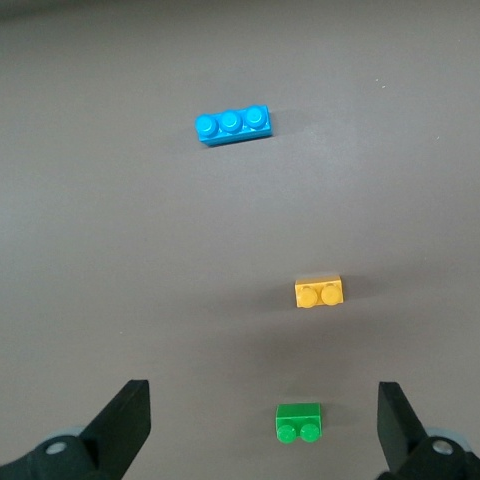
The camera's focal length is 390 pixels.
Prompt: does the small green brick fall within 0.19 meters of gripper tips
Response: no

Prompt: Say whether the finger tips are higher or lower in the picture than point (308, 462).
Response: higher

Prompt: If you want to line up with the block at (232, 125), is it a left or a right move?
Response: left

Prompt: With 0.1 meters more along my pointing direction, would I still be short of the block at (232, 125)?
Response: yes

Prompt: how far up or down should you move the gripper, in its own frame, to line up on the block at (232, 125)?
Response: 0.184 meters up

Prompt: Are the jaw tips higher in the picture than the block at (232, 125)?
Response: no

